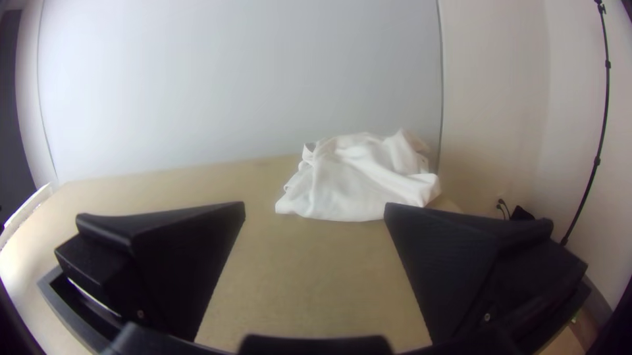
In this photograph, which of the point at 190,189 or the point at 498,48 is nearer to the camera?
the point at 190,189

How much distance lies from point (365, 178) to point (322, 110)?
0.380 m

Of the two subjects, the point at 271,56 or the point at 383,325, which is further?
the point at 271,56

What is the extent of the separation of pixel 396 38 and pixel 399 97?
0.193 m

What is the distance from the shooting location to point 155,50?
51.4 cm

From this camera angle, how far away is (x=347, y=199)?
0.295 metres

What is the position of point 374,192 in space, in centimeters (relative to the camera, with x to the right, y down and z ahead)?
(7.8, 5.6, 29.4)

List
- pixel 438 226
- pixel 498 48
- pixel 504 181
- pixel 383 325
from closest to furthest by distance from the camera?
pixel 438 226 → pixel 383 325 → pixel 498 48 → pixel 504 181

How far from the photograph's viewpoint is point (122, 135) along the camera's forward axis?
1.896ft

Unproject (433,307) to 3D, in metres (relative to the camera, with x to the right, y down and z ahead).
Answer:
(0.044, 0.059, 0.061)

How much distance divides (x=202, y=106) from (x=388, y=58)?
582 millimetres

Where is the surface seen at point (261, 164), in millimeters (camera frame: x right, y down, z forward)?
(-132, 31, 525)

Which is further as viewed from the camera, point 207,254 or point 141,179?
point 141,179

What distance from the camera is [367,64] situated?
631 millimetres

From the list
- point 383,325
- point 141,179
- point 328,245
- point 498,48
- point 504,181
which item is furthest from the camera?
point 504,181

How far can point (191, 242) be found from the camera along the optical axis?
6.2 centimetres

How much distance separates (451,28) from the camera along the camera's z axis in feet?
2.008

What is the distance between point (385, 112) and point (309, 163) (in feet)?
1.215

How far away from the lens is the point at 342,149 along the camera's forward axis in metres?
0.415

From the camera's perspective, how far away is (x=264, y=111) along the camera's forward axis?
0.633 meters

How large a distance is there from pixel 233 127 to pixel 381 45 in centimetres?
51.1

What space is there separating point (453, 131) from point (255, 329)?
2.863 feet

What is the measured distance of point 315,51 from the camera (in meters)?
0.598
